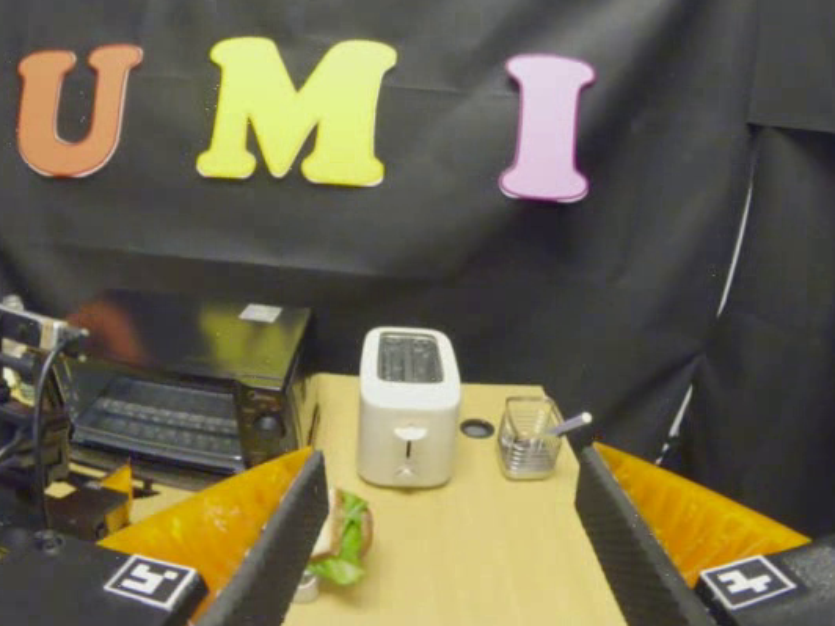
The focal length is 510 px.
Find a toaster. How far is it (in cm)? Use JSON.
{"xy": [407, 405], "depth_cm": 56.3}
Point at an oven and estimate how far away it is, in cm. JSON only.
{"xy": [195, 377], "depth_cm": 49.0}
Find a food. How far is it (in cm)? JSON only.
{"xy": [342, 534], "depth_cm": 41.7}
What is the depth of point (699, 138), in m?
0.915
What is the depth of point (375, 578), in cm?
44.4
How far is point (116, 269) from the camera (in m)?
0.915
